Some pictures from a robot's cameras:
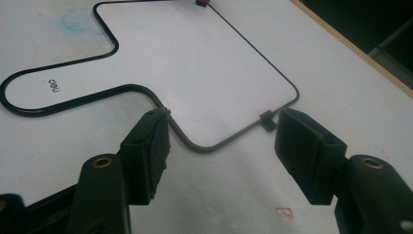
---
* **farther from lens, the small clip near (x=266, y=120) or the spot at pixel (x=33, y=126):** small clip near (x=266, y=120)
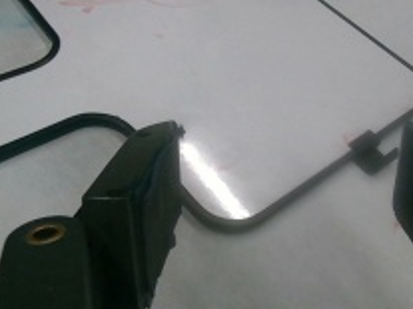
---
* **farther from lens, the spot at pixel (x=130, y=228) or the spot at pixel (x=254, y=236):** spot at pixel (x=254, y=236)
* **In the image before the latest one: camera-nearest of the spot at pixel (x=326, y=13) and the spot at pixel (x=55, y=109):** spot at pixel (x=55, y=109)
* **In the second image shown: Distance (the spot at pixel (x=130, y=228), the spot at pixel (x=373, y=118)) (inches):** 7
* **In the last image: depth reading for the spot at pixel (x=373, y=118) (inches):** 8
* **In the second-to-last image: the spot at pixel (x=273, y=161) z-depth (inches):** 7
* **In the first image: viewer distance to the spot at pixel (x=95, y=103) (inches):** 6
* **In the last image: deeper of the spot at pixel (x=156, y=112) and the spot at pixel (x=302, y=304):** spot at pixel (x=156, y=112)
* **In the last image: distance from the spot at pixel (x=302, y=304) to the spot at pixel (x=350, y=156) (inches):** 3
